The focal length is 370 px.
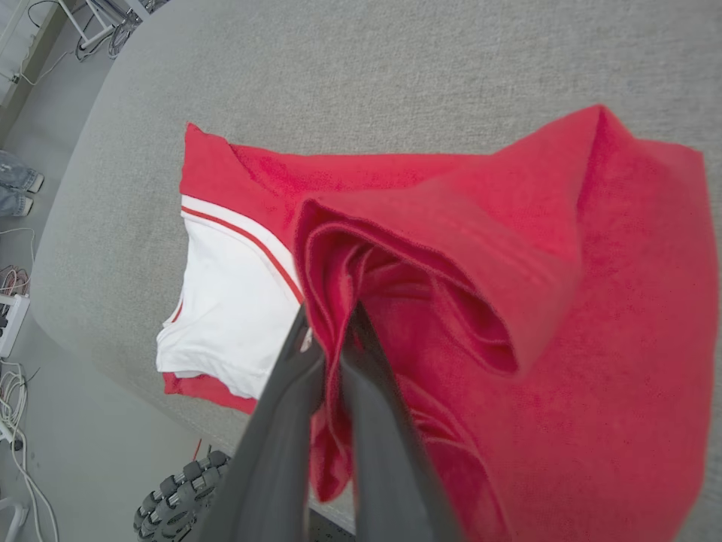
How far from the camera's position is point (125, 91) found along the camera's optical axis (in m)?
0.447

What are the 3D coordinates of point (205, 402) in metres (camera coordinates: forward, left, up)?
(0.252, 0.110, -0.094)

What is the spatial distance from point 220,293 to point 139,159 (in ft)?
0.772

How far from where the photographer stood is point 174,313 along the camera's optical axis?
0.887 ft

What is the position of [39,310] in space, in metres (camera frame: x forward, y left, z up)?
(0.431, 0.419, -0.052)

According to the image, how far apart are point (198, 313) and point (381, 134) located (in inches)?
6.48

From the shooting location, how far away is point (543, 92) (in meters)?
0.186

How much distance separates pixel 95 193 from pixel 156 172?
0.134 meters

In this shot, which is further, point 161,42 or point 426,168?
point 161,42

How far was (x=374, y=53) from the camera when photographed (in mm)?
244

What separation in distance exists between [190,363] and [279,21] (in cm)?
29.4

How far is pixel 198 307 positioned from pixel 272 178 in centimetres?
10.0

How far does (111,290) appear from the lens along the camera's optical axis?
34.1cm

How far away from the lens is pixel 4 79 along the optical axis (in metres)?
2.190

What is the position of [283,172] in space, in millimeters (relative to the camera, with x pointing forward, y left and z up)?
(235, 50, 64)

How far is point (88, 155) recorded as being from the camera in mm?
456

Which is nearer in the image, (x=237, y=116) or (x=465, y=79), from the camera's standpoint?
(x=465, y=79)

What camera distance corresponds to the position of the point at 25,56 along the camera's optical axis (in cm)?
223.3

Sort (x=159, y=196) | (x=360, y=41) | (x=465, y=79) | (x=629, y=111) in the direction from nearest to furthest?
(x=629, y=111) < (x=465, y=79) < (x=360, y=41) < (x=159, y=196)

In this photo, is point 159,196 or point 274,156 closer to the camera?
point 274,156

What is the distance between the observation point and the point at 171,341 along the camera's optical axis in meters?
0.238

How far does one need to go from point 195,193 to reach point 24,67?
329.2 centimetres

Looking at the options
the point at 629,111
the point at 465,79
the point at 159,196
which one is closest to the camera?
the point at 629,111
